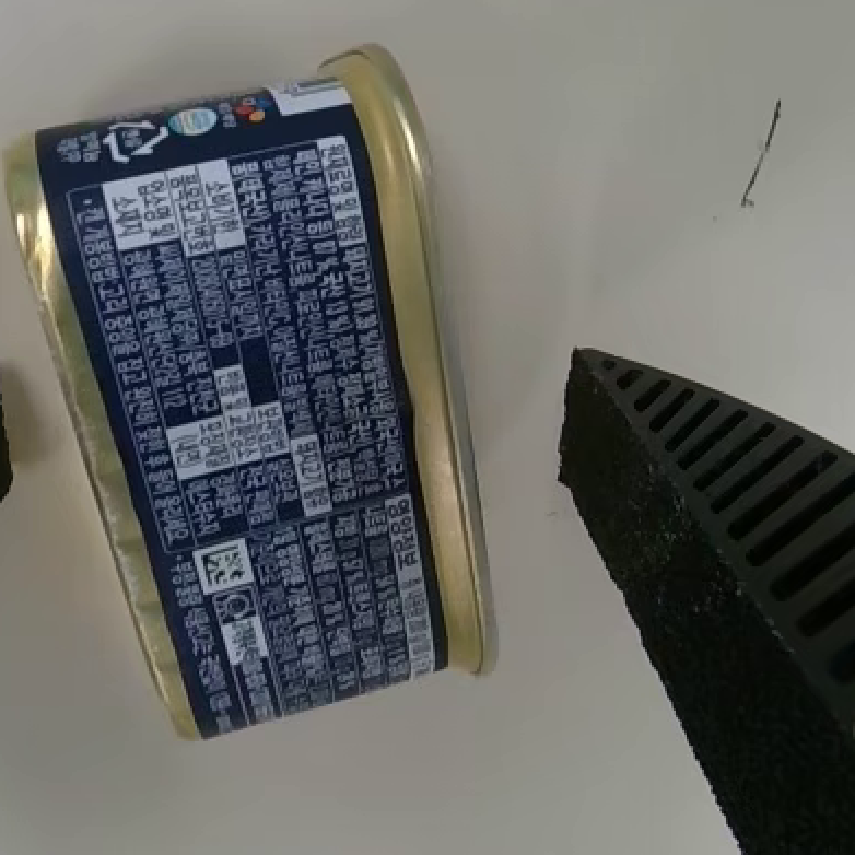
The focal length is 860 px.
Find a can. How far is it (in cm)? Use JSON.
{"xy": [230, 259], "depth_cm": 10.6}
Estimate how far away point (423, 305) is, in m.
0.113
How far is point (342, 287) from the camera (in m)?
0.110
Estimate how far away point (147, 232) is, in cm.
10.3
